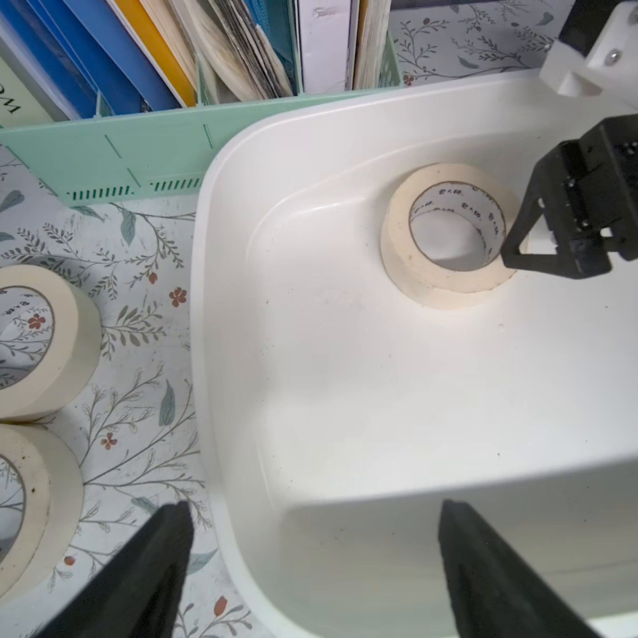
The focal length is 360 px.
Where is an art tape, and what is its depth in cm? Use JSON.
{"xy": [458, 189], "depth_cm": 31.7}
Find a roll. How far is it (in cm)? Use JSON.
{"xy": [15, 344], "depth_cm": 31.5}
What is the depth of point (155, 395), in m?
0.298
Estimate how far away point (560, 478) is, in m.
0.267
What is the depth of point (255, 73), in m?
0.290
